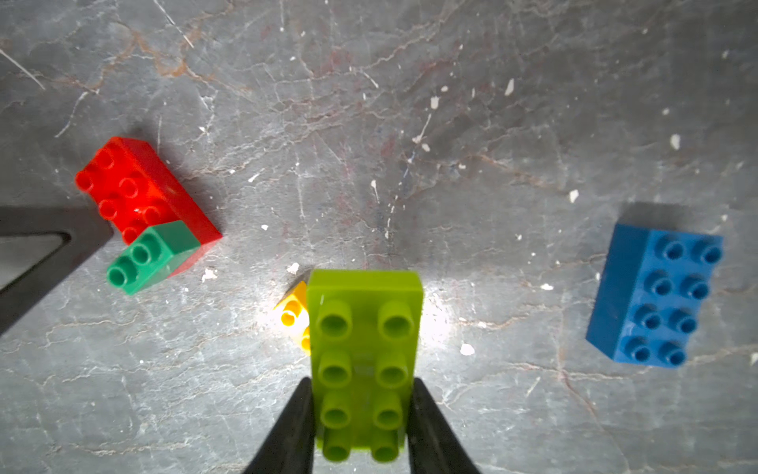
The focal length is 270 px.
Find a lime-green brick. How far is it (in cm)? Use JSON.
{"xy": [364, 307], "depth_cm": 7.3}
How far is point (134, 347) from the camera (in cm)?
17.3
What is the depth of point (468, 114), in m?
0.134
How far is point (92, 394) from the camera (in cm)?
18.3
